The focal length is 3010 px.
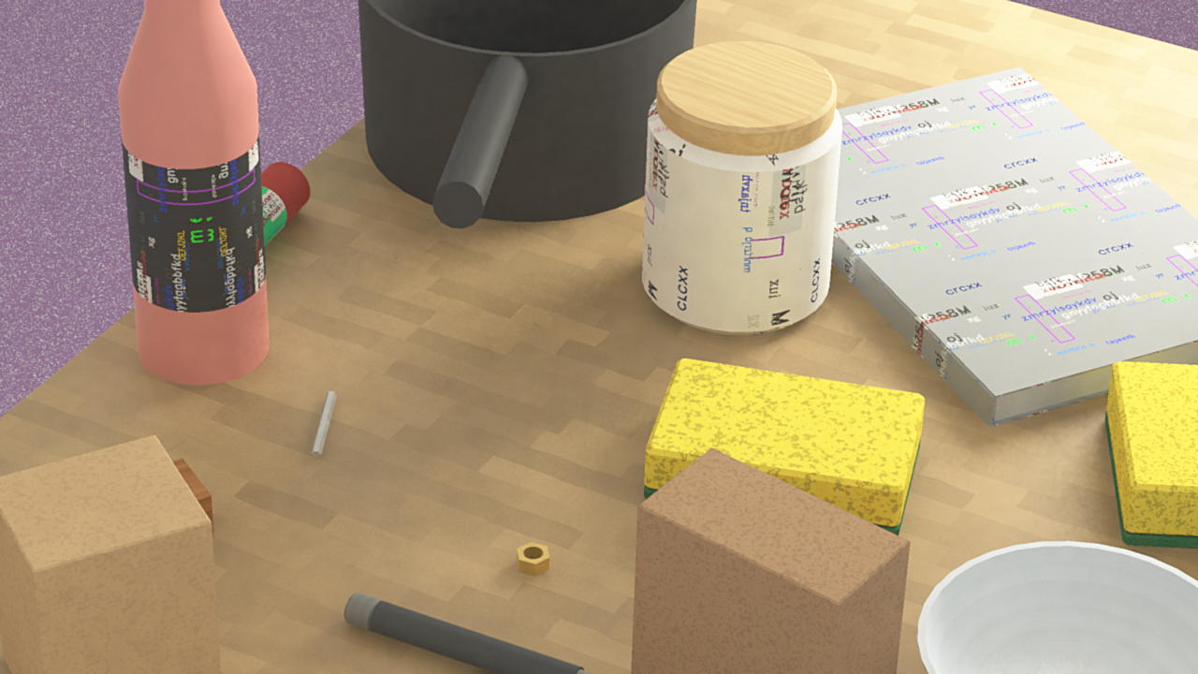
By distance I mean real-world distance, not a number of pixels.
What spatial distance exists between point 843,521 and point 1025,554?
119 millimetres

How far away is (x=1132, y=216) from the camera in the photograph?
1.47 m

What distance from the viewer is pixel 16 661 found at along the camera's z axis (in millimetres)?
1187

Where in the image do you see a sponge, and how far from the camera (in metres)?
[793, 434], 1.299 metres

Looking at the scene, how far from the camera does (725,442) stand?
1.29 meters

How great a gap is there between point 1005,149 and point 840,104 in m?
0.11

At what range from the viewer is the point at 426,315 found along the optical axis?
141.6 centimetres

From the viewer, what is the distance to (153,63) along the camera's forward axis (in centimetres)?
128.3

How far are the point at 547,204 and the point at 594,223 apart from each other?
0.084 feet

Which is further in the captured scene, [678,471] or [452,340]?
[452,340]

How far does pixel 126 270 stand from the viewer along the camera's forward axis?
9.581ft

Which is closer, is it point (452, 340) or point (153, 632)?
point (153, 632)

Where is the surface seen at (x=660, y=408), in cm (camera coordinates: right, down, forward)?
(2.7, 3.1, 131.6)

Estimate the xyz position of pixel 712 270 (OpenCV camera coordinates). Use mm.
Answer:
(52, -31, 1383)

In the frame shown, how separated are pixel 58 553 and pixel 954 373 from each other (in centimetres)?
44.6

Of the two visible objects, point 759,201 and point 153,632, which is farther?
point 759,201

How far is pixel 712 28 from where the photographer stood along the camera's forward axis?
1649 mm

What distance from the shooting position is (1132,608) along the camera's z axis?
1230 mm
